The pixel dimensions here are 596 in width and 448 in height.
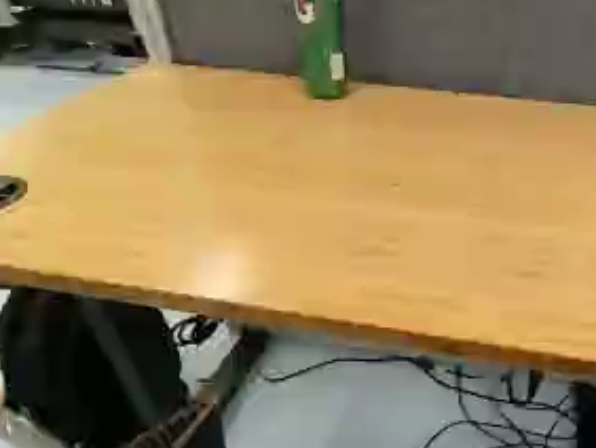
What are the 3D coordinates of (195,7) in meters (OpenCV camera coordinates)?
(-0.167, -0.373, 1.022)

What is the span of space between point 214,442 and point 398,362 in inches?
43.77

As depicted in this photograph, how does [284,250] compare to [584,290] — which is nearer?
[584,290]

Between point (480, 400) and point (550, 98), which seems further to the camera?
point (480, 400)

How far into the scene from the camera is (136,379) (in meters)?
0.970

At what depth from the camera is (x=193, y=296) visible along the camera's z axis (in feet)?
1.533

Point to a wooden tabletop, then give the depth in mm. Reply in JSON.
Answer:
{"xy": [421, 214], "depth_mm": 550}

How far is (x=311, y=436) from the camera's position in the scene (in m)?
1.078

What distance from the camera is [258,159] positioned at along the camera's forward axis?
70.1cm

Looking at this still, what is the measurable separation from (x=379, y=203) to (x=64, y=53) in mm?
3488

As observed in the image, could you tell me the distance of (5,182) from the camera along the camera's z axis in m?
0.684

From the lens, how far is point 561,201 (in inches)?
21.39

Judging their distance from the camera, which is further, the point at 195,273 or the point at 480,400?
the point at 480,400

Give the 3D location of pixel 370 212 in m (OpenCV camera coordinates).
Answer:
(0.081, -0.013, 0.565)

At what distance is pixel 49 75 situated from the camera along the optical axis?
3.426 m

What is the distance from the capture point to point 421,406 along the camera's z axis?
108.4cm

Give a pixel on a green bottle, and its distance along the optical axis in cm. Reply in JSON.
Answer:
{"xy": [322, 28], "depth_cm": 81.9}

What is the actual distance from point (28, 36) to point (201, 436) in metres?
3.858

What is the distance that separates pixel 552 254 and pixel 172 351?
0.810 m
